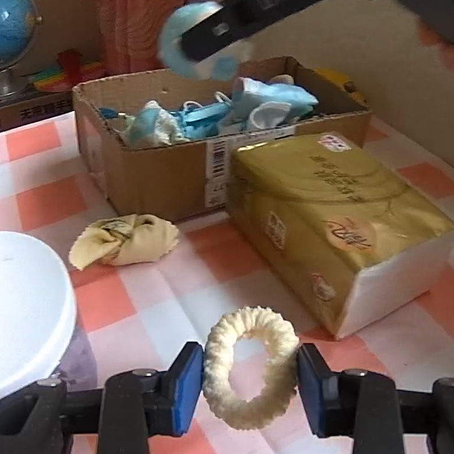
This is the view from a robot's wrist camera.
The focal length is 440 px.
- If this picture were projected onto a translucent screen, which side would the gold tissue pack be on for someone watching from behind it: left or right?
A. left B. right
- A
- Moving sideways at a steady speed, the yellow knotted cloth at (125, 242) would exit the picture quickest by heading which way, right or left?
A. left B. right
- A
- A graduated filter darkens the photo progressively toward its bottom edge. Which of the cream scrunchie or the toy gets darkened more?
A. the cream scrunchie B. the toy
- A
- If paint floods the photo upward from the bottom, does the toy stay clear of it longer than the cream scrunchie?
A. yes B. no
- A
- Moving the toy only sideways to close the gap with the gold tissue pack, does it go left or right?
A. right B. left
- A
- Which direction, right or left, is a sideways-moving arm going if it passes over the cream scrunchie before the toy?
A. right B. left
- B
